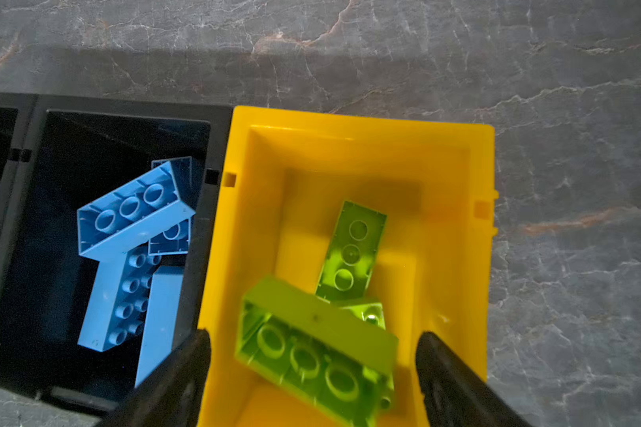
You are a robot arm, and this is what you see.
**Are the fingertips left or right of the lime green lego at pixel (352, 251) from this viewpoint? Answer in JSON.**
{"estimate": "left"}

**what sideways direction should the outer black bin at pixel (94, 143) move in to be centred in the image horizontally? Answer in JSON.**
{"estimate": "right"}

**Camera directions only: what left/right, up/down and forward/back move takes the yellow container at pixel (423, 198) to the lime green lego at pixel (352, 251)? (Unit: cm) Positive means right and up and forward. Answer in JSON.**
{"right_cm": -5.0, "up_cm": -3.3, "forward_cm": -0.4}

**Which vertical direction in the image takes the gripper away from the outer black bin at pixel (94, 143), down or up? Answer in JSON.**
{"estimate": "down"}

